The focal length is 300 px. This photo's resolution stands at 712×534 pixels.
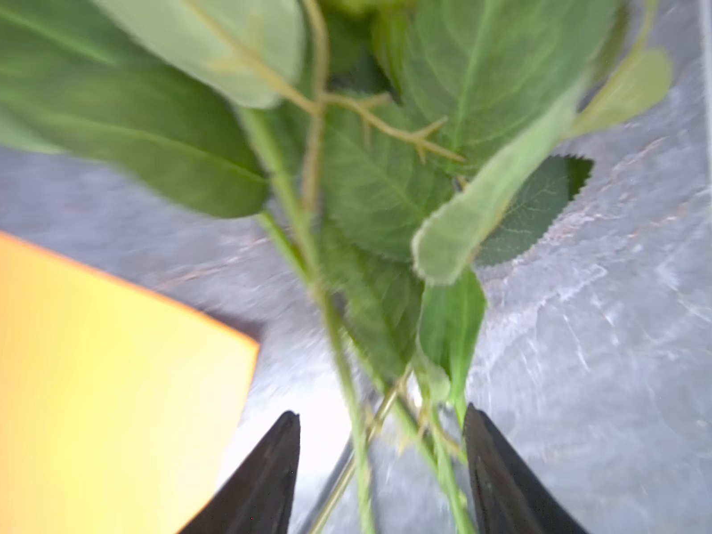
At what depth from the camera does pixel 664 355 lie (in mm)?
117

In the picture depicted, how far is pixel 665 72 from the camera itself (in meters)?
0.094

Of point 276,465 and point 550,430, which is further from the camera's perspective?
point 550,430

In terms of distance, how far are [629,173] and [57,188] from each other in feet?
0.687

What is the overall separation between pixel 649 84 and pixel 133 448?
9.48 inches

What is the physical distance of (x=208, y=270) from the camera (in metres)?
0.119

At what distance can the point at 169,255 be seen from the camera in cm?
11.9

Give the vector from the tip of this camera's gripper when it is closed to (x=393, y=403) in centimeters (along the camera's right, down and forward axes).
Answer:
(0.9, 0.6, 3.1)

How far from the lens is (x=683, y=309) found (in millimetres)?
112

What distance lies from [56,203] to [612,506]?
26.1 centimetres

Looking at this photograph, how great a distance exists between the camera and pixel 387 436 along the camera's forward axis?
13.1 cm

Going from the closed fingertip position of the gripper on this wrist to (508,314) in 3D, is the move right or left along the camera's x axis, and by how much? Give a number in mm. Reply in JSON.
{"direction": "right", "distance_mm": 54}

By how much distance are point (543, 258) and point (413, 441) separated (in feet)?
0.296

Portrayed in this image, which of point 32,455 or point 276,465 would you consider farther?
point 32,455

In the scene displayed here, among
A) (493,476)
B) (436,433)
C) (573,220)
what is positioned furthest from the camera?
(436,433)

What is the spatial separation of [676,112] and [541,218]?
5.9 cm

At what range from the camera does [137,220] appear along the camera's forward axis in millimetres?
117

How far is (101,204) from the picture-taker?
0.116 meters

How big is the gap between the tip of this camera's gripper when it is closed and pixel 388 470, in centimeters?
5.4

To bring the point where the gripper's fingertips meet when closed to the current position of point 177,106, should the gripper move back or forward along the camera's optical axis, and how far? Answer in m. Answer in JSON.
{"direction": "back", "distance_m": 0.019}

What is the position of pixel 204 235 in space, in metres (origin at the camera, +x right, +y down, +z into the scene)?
(-0.056, -0.011, 0.117)

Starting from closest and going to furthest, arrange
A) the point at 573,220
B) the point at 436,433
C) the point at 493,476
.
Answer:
the point at 493,476 → the point at 573,220 → the point at 436,433

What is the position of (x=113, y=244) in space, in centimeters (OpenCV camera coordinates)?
(-8.9, -0.8, 11.9)

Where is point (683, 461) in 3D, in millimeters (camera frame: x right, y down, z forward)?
(150, 83, 127)

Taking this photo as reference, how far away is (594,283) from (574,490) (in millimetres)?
93

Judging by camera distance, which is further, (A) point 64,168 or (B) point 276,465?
(A) point 64,168

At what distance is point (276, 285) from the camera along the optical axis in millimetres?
119
